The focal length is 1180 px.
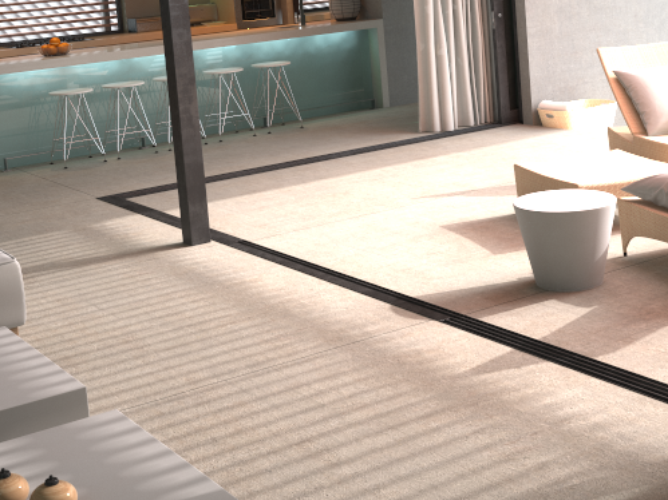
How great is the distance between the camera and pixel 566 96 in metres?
10.3

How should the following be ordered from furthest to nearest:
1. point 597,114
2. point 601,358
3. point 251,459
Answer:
point 597,114, point 601,358, point 251,459

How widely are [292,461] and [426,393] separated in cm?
67

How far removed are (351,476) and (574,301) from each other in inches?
75.3

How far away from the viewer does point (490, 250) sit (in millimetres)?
6286

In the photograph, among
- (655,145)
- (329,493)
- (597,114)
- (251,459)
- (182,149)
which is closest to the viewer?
(329,493)

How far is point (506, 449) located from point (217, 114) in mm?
7214

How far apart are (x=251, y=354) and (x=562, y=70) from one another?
615 cm

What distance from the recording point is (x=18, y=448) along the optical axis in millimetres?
3557

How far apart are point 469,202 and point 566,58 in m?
3.37

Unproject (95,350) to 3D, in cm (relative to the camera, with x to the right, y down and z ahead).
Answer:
(-102, 42, 517)

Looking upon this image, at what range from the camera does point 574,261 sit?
540 centimetres

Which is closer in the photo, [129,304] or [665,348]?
[665,348]

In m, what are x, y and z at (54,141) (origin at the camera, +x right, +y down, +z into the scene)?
(-2.45, -0.95, 10.33)

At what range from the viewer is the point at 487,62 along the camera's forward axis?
10.3 metres

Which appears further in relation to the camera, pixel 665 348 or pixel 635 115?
pixel 635 115

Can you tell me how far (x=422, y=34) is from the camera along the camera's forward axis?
9960 mm

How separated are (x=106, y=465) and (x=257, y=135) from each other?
24.9ft

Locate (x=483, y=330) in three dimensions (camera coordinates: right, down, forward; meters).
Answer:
(0.62, 0.33, 5.00)

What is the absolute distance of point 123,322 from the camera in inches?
217

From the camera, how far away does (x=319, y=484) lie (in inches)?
147

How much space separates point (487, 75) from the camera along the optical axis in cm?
1031

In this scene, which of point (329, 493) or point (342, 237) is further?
point (342, 237)
